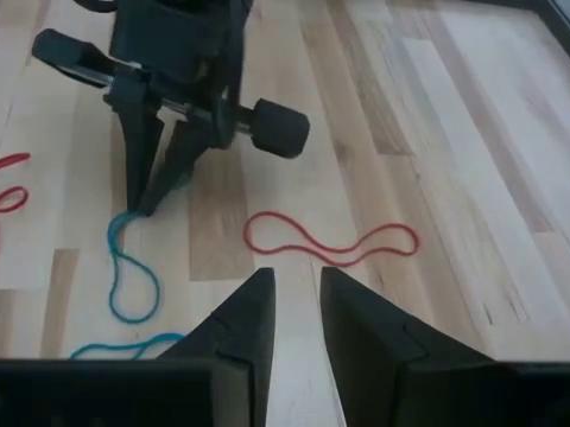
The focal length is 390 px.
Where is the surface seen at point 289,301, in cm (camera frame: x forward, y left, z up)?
(27.2, -0.3, -6.2)

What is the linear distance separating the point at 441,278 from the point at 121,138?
28.1 centimetres

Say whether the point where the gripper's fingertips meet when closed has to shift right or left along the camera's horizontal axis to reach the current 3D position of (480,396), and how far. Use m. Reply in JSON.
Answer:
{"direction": "right", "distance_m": 0.017}

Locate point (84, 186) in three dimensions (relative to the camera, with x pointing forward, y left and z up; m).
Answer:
(0.273, 0.147, 0.020)

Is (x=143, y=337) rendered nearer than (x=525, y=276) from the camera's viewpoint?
Yes

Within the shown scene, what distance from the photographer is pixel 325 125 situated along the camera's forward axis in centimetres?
37.1

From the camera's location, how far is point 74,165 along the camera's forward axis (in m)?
0.28

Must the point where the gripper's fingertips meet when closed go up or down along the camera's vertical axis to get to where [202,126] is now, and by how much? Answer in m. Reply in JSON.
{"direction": "up", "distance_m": 0.078}

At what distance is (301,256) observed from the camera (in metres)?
0.29

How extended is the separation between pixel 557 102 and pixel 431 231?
12.07 inches

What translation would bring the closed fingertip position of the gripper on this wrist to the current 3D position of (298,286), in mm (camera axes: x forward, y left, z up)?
(171, -6, -34)

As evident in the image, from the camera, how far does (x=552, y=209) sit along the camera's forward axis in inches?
15.52

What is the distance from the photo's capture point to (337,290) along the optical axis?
0.297 ft

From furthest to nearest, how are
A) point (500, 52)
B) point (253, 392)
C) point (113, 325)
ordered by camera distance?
point (500, 52) → point (113, 325) → point (253, 392)

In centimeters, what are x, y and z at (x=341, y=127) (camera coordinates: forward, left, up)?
(37.4, -5.3, 8.3)

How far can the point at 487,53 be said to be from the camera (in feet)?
1.69

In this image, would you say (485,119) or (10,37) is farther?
(485,119)

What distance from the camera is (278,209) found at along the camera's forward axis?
1.012 feet

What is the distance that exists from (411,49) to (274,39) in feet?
0.57

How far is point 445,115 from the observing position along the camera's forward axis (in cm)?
42.6

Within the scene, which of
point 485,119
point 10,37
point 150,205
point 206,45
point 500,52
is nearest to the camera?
point 206,45

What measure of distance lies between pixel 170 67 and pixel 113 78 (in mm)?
65

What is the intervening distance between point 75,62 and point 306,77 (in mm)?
225

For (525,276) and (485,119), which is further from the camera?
(485,119)

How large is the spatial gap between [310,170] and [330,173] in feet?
0.06

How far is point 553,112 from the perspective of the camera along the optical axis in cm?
48.5

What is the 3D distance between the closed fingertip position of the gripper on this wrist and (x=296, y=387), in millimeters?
164
